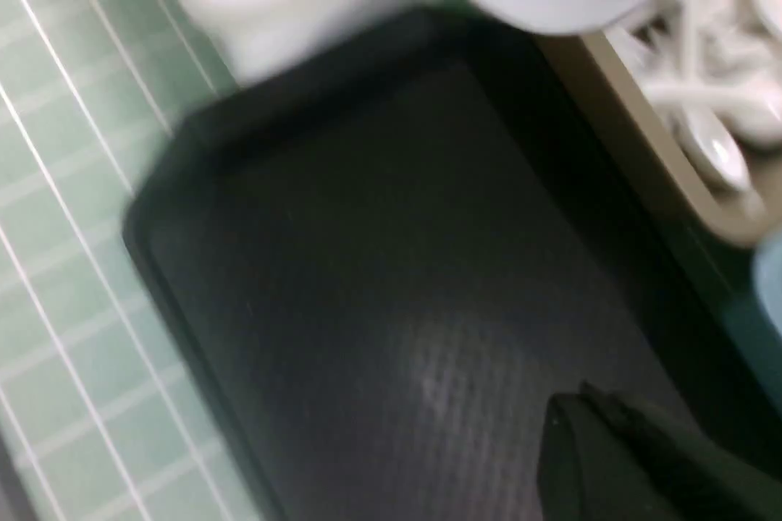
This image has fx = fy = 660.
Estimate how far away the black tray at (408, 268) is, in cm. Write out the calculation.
Real span ~ 30.3 cm
Opposite edges: (226, 437), (648, 220)
Span in the image = sqrt((648 - 226)**2 + (437 - 220)**2) = 475 px
Distance from the camera = focal length * real span / span in the image = 660 * 30.3 / 475 = 42.1 cm
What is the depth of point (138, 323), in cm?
39.4
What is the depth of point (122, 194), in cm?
40.9
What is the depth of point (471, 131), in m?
0.440
